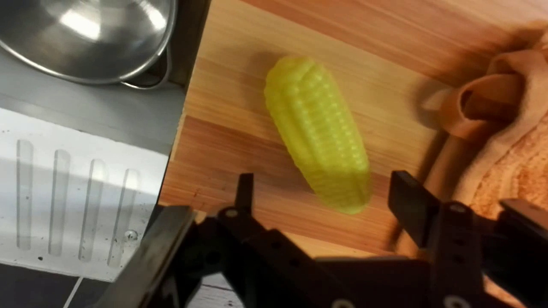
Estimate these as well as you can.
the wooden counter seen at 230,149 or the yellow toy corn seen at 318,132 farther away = wooden counter
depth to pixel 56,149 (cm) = 16.7
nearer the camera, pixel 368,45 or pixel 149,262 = pixel 149,262
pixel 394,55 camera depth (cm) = 14.8
